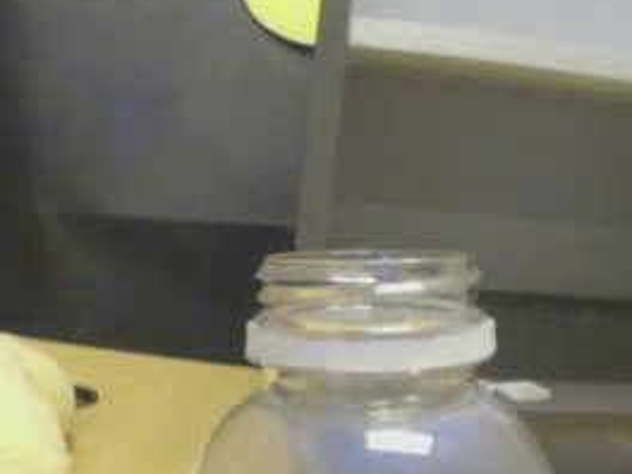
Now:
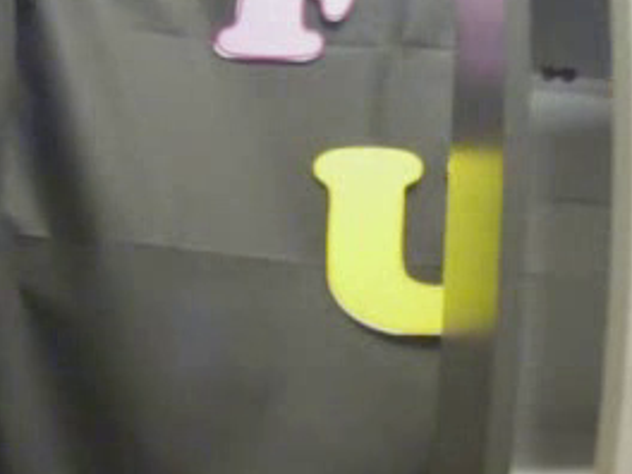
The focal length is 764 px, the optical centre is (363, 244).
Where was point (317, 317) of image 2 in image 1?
[227, 25]
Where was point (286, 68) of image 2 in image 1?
out of view
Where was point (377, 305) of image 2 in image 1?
[288, 14]
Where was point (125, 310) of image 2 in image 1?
[26, 14]
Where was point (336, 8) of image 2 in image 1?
out of view
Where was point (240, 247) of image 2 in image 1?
out of view
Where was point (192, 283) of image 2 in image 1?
out of view
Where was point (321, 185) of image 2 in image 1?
out of view
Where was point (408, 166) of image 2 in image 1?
out of view
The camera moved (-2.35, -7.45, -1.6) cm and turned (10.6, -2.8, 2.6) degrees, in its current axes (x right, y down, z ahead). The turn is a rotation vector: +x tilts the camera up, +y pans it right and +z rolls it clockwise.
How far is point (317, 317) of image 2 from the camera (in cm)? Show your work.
Same point in image 1: (227, 25)
Lens distortion: too large to triangulate
Depth ≈ 30.8 cm
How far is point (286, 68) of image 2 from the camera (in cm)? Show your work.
Same point in image 1: out of view, so can't triangulate
Depth ≈ 35.5 cm
